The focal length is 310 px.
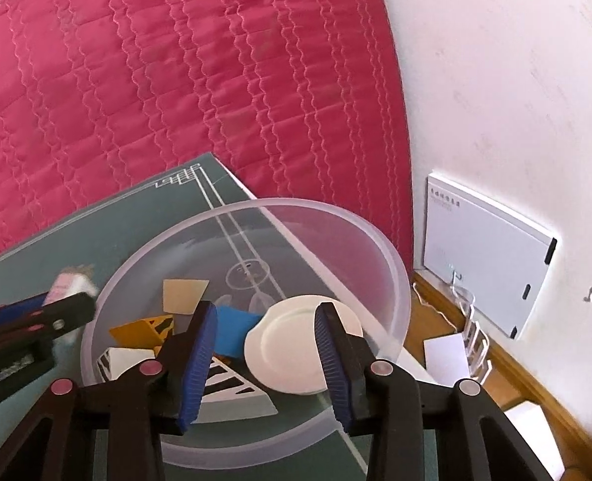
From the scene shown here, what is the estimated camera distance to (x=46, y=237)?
416mm

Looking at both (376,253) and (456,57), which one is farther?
(456,57)

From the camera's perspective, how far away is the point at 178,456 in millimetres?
103

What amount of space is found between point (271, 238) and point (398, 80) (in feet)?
2.033

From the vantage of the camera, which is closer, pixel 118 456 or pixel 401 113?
pixel 118 456

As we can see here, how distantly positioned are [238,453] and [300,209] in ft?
0.652

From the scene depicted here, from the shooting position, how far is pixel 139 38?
0.396m

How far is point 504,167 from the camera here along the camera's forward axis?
1.770 ft

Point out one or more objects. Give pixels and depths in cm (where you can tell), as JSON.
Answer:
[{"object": "white round lid", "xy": [293, 350], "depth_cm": 16.3}, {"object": "bowl", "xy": [392, 271], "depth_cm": 18.2}, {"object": "white wall", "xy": [536, 68]}, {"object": "white box", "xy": [486, 256], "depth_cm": 66.5}]

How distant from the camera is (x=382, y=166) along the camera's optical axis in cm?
74.3

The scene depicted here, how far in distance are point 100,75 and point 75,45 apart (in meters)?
0.081

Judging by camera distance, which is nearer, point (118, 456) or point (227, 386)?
point (118, 456)

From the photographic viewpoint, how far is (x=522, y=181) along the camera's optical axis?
50.9cm

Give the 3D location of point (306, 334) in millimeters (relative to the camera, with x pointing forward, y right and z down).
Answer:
(170, 7, 54)

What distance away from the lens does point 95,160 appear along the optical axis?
462 millimetres

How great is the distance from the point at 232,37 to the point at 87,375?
0.567 metres

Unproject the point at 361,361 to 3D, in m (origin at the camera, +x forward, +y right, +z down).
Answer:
(0.084, 0.020, 0.035)

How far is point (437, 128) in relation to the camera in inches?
26.41
